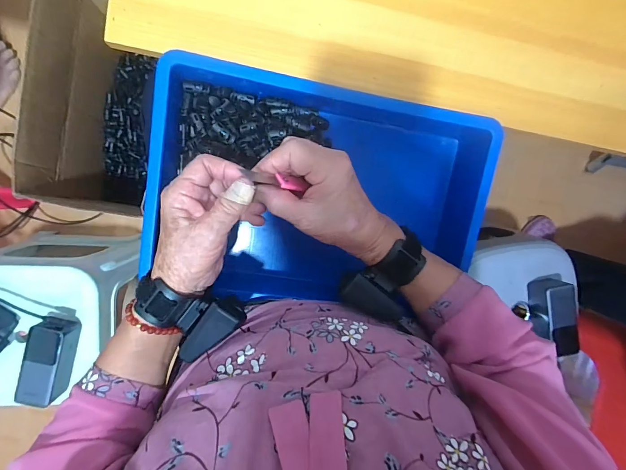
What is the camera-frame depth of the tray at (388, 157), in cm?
39.3
